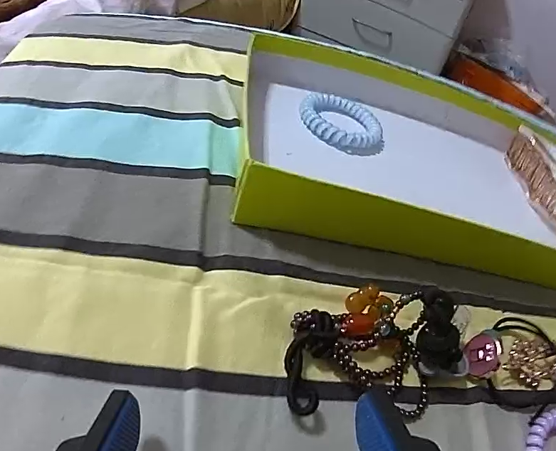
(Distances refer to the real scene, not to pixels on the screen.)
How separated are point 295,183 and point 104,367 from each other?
3.93 inches

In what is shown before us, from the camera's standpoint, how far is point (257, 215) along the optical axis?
0.188 metres

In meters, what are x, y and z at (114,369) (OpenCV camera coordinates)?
(-0.055, 0.047, 0.133)

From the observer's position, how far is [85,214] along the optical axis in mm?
175

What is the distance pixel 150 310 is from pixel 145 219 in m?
0.045

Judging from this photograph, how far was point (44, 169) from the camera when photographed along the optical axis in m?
0.187

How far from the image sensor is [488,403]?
0.163 meters

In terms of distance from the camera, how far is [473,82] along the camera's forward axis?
1138 mm

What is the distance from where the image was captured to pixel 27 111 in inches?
8.47

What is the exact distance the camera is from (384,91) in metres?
0.301

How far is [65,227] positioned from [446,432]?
176 mm

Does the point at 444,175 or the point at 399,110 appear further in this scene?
the point at 399,110

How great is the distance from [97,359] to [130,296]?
0.093ft

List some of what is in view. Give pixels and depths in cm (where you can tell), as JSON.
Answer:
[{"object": "pale blue coil hair tie", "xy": [342, 124]}, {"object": "box", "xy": [395, 223], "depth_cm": 18.9}, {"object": "cloth", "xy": [110, 294], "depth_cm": 15.2}]

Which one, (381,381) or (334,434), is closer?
(334,434)

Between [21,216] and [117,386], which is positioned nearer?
[117,386]

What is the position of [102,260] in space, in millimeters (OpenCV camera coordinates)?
(-68, 13, 161)

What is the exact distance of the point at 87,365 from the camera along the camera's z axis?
131mm
